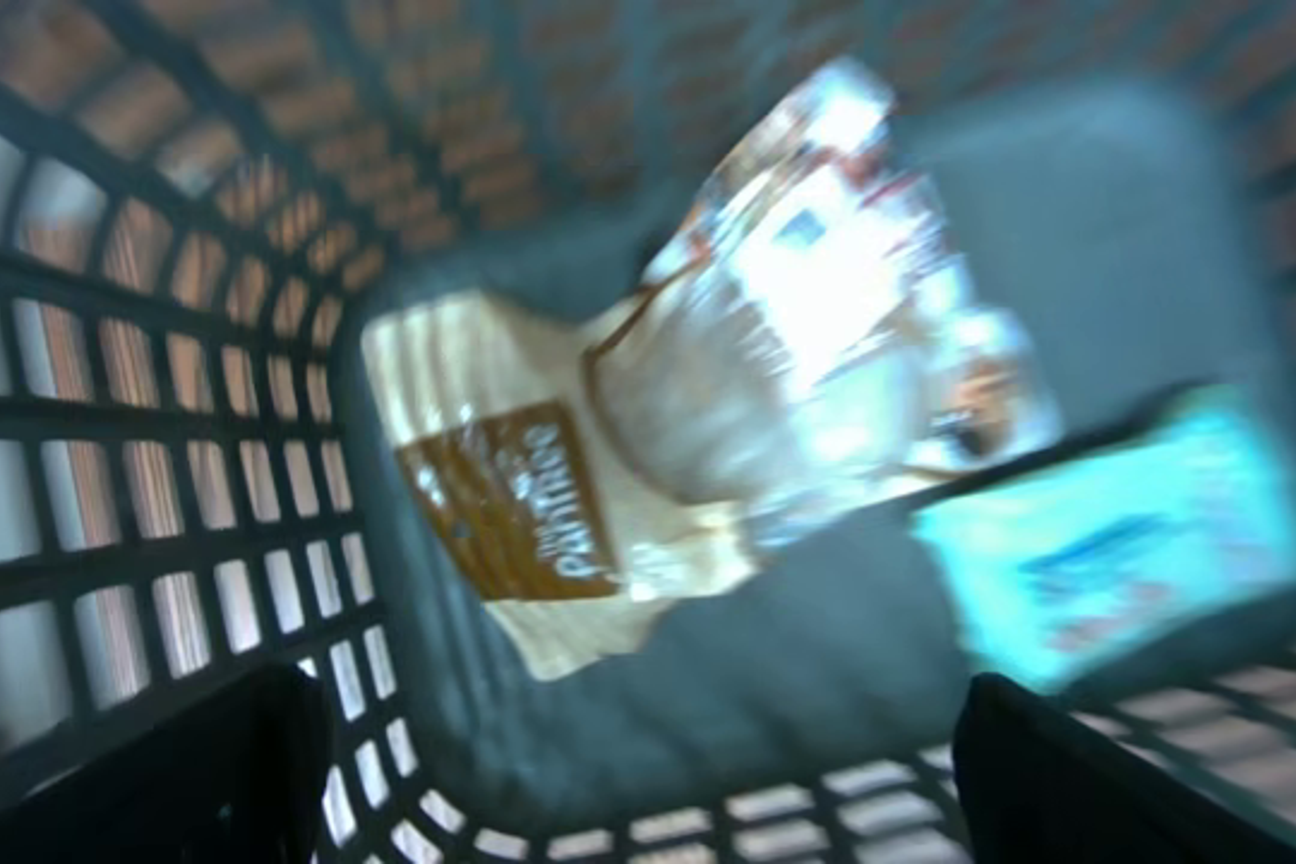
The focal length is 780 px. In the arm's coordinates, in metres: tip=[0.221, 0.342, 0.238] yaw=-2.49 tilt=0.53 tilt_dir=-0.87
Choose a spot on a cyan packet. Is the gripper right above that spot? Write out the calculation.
Cyan packet: pixel (1126, 541)
Spot straight below the gripper: (650, 563)
Error right in the picture ~ 0.170 m
Error up in the picture ~ 0.011 m
Picture right, in the arm's axes = (cos(yaw), sin(yaw)) = (cos(-2.49), sin(-2.49)) = (-0.795, -0.606)
Picture up, in the arm's axes = (-sin(yaw), cos(yaw)) = (0.606, -0.795)
Move = error right * picture right + error up * picture up = 0.170 * (-0.795, -0.606) + 0.011 * (0.606, -0.795) = (-0.128, -0.112) m
Goal = tip + move = (0.221, 0.342) + (-0.128, -0.112) = (0.093, 0.230) m
Distance to move = sqrt((-0.128)**2 + (-0.112)**2) = 0.170 m
Lined up (within 0.02 m)? 0.170 >= 0.02, so no
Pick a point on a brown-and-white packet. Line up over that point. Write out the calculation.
Brown-and-white packet: pixel (517, 514)
Spot straight below the gripper: (650, 563)
Error right in the picture ~ -0.053 m
Error up in the picture ~ 0.018 m
Picture right, in the arm's axes = (cos(yaw), sin(yaw)) = (cos(-2.49), sin(-2.49)) = (-0.795, -0.606)
Picture up, in the arm's axes = (-sin(yaw), cos(yaw)) = (0.606, -0.795)
Move = error right * picture right + error up * picture up = -0.053 * (-0.795, -0.606) + 0.018 * (0.606, -0.795) = (0.053, 0.018) m
Goal = tip + move = (0.221, 0.342) + (0.053, 0.018) = (0.274, 0.360) m
Distance to move = sqrt(0.053**2 + 0.018**2) = 0.056 m
Lined up before moving (within 0.02 m)? 0.056 >= 0.02, so no
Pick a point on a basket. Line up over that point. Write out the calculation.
Basket: pixel (85, 483)
Spot straight below the gripper: (650, 563)
Error right in the picture ~ -0.130 m
Error up in the picture ~ 0.027 m
Picture right, in the arm's axes = (cos(yaw), sin(yaw)) = (cos(-2.49), sin(-2.49)) = (-0.795, -0.606)
Picture up, in the arm's axes = (-sin(yaw), cos(yaw)) = (0.606, -0.795)
Move = error right * picture right + error up * picture up = -0.130 * (-0.795, -0.606) + 0.027 * (0.606, -0.795) = (0.120, 0.057) m
Goal = tip + move = (0.221, 0.342) + (0.120, 0.057) = (0.341, 0.399) m
Distance to move = sqrt(0.120**2 + 0.057**2) = 0.133 m
Lined up before moving (within 0.02 m)? 0.133 >= 0.02, so no
